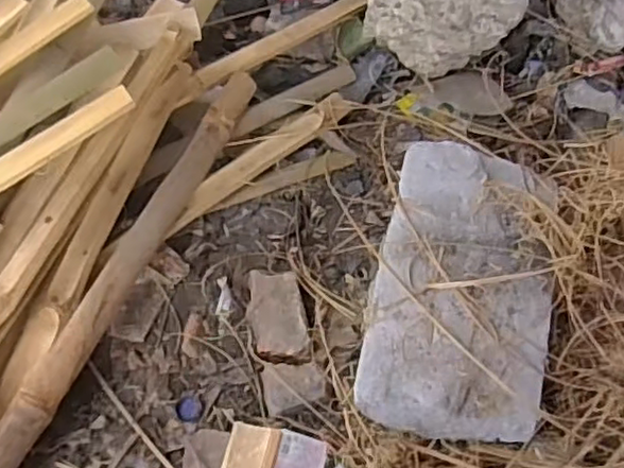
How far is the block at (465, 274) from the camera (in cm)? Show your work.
Edge pixels: (471, 147), (429, 439)
True span ≈ 35.1 cm
Span in pixels = √((471 − 429)² + (439 − 147)²) = 295 px
Focal length ≈ 680 px
Depth = focal length × true span ÷ span in pixels = 680 × 35.1 ÷ 295 = 80.9 cm
